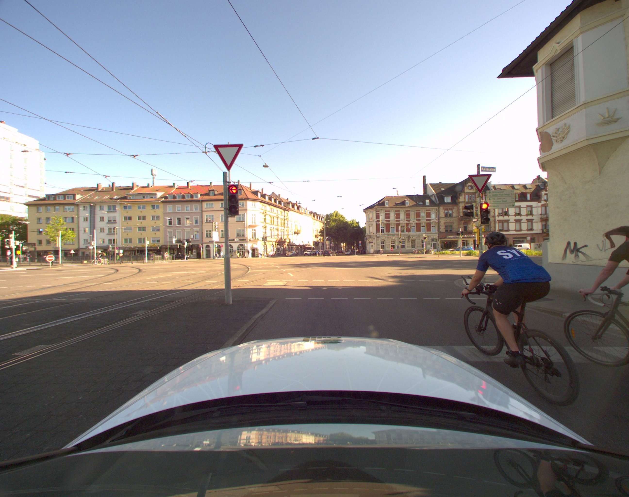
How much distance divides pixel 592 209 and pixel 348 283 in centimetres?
749

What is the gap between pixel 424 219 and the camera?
57252mm

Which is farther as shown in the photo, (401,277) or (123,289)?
(401,277)

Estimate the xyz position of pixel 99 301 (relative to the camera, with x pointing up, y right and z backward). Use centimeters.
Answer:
(-157, -648, -694)

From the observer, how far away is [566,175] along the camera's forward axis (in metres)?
6.92

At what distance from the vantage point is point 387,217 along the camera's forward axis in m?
57.5

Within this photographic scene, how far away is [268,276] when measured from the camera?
12309 millimetres

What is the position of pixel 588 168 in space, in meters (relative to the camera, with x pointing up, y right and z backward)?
(2.08, 7.26, -6.33)

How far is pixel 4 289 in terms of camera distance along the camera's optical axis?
1046cm

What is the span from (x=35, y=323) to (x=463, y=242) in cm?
6576

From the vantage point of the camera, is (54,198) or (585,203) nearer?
(585,203)

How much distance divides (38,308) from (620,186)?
15.0 meters

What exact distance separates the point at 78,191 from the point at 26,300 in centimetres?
8070

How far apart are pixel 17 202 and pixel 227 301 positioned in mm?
118818

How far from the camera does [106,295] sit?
788cm

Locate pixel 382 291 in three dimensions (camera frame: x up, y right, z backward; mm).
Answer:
(-1523, 2193, -8133)

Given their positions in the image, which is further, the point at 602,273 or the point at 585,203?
the point at 585,203

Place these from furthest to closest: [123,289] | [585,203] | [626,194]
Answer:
1. [123,289]
2. [585,203]
3. [626,194]

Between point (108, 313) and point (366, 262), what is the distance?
19.5 m

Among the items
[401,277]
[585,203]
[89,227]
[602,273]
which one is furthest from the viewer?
[89,227]

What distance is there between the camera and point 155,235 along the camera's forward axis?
58.4m

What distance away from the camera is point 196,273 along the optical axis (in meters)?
15.2

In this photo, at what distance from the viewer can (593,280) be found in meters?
2.94
